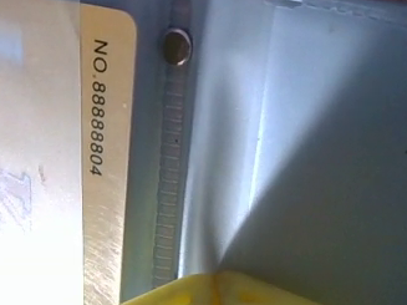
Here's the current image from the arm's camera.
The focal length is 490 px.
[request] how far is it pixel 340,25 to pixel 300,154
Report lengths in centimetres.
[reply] 2.1cm
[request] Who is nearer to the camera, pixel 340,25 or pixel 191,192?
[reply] pixel 340,25
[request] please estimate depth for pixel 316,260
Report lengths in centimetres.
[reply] 8.3cm
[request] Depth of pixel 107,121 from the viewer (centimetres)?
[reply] 8.3cm
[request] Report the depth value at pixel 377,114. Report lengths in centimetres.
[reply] 7.0cm
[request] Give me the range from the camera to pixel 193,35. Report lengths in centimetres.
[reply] 7.8cm
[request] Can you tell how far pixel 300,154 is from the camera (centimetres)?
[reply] 7.7cm
